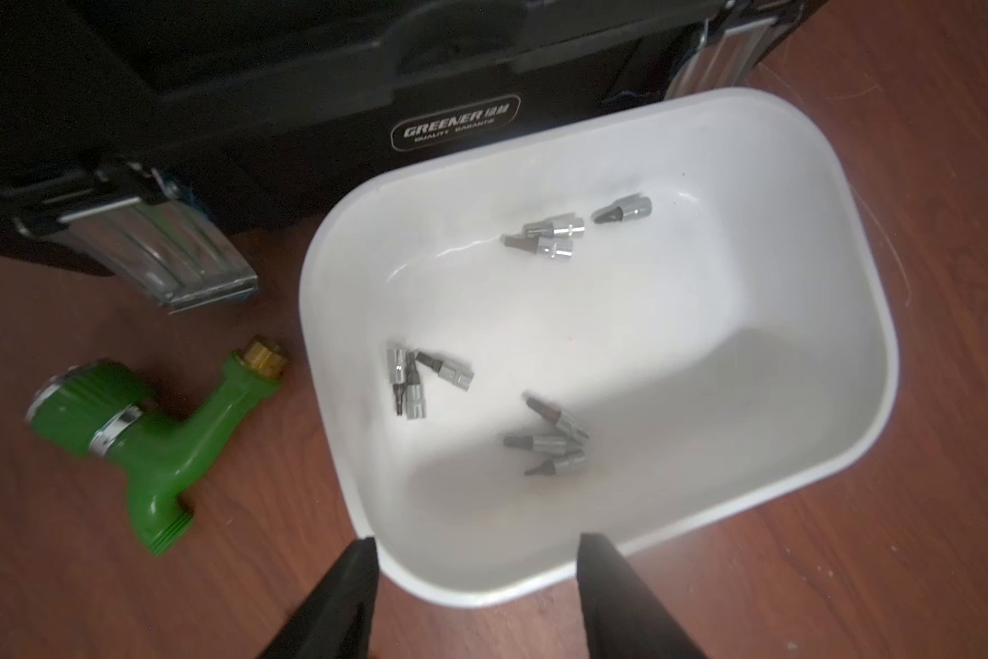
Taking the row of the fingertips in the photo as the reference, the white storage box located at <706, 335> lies above it.
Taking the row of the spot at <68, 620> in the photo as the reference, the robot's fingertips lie above it.
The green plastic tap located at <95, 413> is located 19.1 cm from the end effector's fingertips.
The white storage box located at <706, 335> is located 19.1 cm from the end effector's fingertips.
